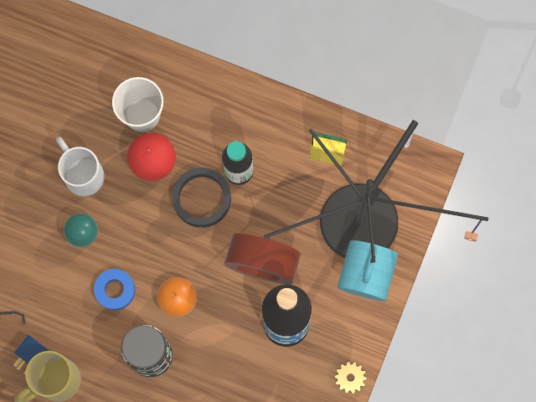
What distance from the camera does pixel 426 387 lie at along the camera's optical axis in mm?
3220

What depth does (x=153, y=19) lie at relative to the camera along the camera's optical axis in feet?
11.19

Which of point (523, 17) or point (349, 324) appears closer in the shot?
point (349, 324)

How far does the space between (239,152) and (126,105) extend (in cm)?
25.9

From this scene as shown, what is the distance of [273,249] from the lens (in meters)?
2.21

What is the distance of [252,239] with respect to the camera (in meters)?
2.21

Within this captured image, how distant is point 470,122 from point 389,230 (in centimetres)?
104.7

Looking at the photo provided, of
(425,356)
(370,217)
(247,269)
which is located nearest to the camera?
(370,217)

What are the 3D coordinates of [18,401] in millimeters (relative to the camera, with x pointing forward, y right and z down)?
(2245, -396, 318)

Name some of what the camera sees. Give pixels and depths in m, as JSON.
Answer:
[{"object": "mug", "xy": [50, 378], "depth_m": 2.330}]

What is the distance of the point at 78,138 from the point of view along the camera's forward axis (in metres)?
2.42

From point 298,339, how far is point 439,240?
42.24 inches

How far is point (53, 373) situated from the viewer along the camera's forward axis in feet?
7.65

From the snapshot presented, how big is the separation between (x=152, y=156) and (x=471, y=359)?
119.4cm

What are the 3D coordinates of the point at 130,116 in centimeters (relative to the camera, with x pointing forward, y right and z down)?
(242.2, -23.5, -14.4)

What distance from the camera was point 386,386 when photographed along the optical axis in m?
3.22

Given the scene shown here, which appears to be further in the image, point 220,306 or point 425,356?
point 425,356

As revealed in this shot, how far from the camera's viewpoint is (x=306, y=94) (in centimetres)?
243.1
